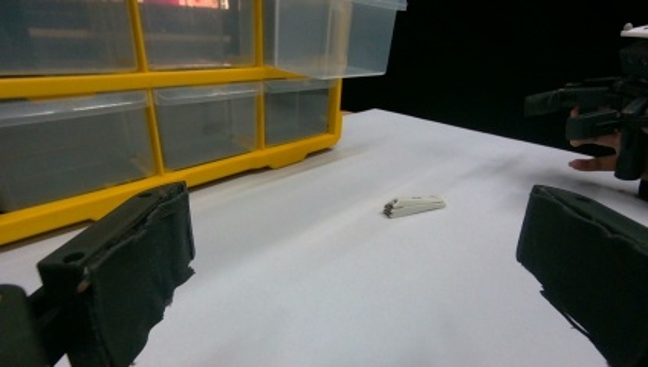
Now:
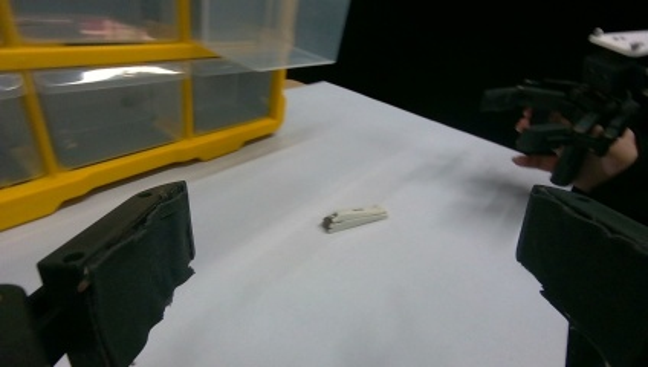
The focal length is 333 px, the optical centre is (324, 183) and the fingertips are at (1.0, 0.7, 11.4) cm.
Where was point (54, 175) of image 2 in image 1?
[161, 174]
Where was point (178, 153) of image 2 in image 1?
[253, 160]
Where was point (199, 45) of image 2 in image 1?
[270, 66]
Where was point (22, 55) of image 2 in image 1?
[148, 77]
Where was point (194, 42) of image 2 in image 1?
[266, 64]
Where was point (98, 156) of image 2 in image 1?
[193, 161]
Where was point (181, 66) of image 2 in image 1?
[256, 85]
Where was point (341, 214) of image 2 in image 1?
[401, 200]
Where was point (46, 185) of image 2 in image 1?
[156, 182]
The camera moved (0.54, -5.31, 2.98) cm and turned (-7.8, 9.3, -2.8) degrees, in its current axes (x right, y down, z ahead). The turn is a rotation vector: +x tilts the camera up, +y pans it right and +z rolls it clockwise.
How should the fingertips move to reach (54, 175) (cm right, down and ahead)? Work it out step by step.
Same point in image 1: (161, 174)
Lens distortion: small
Without the rotation = (161, 174) rotated by (7.8, -9.3, 2.8) degrees = (86, 114)
Disparity in y = 114 - 175 = -61 px
Pixels from centre = 114 - 183 = -69 px
Depth = (focal length * move down - pixels from centre * move ahead) / disparity = (333 * (-5.31) - (-69) * 2.98) / (-61) = (-1768.23 - (-205.62)) / (-61) = -1562.61 / (-61) = 25.6 cm
Right of the camera: about -21.0 cm
Down from the camera: about -0.7 cm
Offset = (right, down, depth) - fingertips = (-21.0, -0.7, 25.6) - (1.0, 0.7, 11.4) = (-22.0, -1.4, 14.2) cm
Would closing now pinch that exact spot? no
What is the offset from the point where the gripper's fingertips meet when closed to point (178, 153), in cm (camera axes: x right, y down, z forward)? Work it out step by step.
Same point in image 1: (253, 160)
Lens distortion: small
Without the rotation = (253, 160) rotated by (7.8, -9.3, 2.8) degrees = (194, 106)
Disparity in y = 106 - 153 = -47 px
Pixels from centre = 106 - 183 = -77 px
Depth = (focal length * move down - pixels from centre * move ahead) / disparity = (333 * (-5.31) - (-77) * 2.98) / (-47) = (-1768.23 - (-229.46)) / (-47) = -1538.77 / (-47) = 32.7 cm
Right of the camera = (x - centre x) * depth / focal length = (178 - 324) * 32.7 / 333 = -14.3 cm
Down from the camera = (y - centre y) * depth / focal length = (153 - 183) * 32.7 / 333 = -2.9 cm
Offset = (right, down, depth) - fingertips = (-14.3, -2.9, 32.7) - (1.0, 0.7, 11.4) = (-15.3, -3.6, 21.3) cm
Would closing now pinch that exact spot? no
